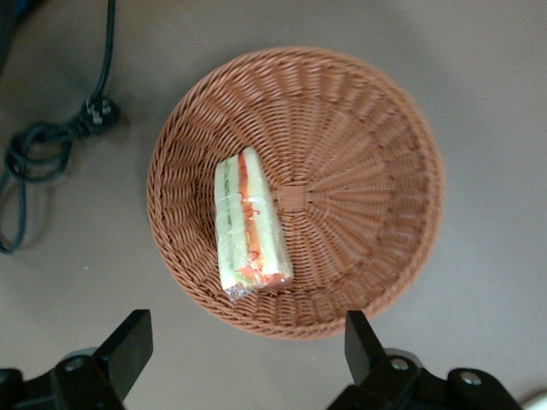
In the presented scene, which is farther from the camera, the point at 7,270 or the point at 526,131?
the point at 7,270

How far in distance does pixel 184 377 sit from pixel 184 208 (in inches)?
8.65

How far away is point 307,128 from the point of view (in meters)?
0.356

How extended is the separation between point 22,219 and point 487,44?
555 millimetres

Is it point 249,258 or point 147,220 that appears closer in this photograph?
point 249,258

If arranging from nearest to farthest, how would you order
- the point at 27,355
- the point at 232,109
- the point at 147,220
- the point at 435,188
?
the point at 435,188
the point at 232,109
the point at 147,220
the point at 27,355

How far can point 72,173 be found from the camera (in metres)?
0.382

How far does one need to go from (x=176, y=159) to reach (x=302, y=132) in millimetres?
135

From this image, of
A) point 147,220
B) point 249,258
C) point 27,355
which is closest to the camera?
point 249,258

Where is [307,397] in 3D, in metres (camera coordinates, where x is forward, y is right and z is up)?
(0.413, 0.039, -0.236)

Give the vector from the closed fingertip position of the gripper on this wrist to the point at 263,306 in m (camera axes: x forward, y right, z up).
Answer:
(0.199, -0.001, -0.054)

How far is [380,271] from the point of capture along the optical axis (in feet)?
1.161

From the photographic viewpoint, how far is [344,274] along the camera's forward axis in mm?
376

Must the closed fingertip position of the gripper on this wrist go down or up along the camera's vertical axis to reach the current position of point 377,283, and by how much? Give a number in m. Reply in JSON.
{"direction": "down", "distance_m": 0.025}

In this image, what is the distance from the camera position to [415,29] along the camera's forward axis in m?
0.352

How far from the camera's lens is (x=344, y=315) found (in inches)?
13.49

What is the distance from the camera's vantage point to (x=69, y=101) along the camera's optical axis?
370 mm

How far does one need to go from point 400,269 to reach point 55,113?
0.415 meters

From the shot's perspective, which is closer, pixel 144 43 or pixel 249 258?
pixel 249 258

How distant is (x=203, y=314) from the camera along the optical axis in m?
0.402

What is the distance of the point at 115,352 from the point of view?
4.51 inches

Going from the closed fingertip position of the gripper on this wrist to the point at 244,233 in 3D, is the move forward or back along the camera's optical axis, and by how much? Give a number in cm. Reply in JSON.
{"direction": "forward", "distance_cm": 11.9}

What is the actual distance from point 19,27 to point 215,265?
336 mm

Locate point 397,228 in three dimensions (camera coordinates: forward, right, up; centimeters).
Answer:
(35.5, 13.0, -2.0)

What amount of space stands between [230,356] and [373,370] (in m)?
0.342

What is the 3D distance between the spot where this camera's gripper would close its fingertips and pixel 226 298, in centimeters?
20.1

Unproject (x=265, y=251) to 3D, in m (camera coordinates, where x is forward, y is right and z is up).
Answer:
(0.271, -0.009, -0.034)
